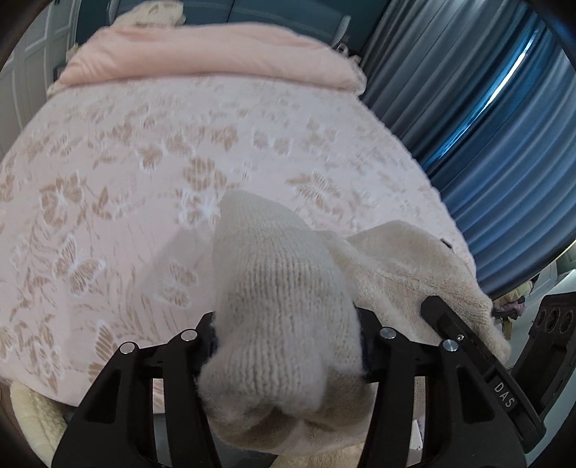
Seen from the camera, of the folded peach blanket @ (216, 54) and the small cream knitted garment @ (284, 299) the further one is the folded peach blanket.
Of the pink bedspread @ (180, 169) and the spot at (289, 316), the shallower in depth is the spot at (289, 316).
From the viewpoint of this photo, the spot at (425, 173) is 1310 mm away.
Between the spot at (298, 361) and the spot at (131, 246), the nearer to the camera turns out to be the spot at (298, 361).
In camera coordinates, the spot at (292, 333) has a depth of 69 mm.
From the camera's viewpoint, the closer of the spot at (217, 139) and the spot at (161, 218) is the spot at (161, 218).
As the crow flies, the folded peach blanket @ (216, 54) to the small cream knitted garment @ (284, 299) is 1059 mm.
